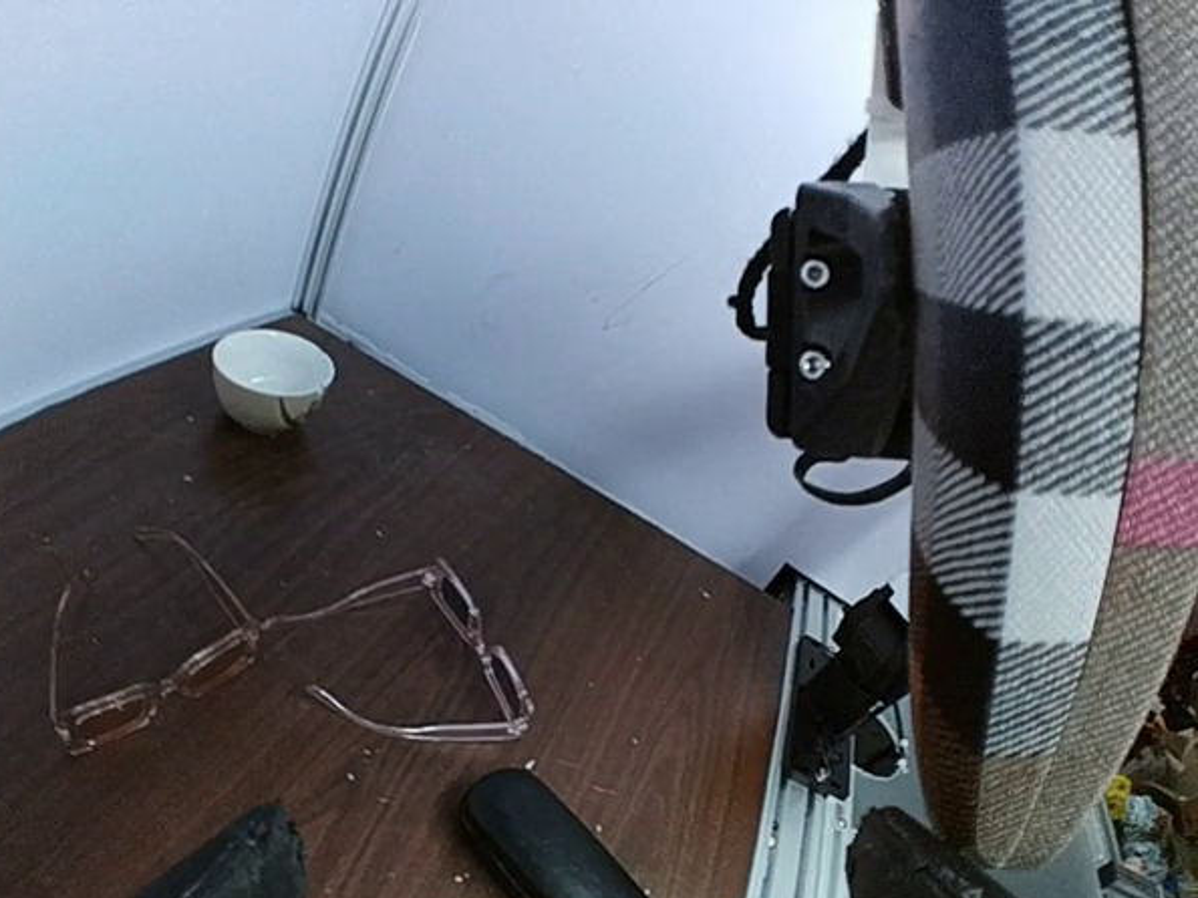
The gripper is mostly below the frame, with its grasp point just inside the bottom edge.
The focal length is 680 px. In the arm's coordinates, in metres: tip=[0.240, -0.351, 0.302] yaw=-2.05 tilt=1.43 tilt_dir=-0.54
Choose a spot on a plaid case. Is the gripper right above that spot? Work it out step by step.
Plaid case: pixel (1058, 391)
Going straight down, the gripper lands at: (578, 854)
Error right in the image ≈ 0.010 m
Error up in the image ≈ -0.003 m
Image right, in the arm's axes = (cos(yaw), sin(yaw)) = (cos(-2.05), sin(-2.05)) = (-0.461, -0.887)
Image up, in the arm's axes = (-sin(yaw), cos(yaw)) = (0.887, -0.461)
Move = error right × image right + error up × image up = 0.010 × (-0.461, -0.887) + (-0.003) × (0.887, -0.461) = (-0.007, -0.007) m
Target = tip + move = (0.240, -0.351) + (-0.007, -0.007) = (0.233, -0.358) m
Length of the move = √((-0.007)² + (-0.007)²) = 0.010 m
Lined up (within 0.02 m)? 0.010 < 0.02, so yes
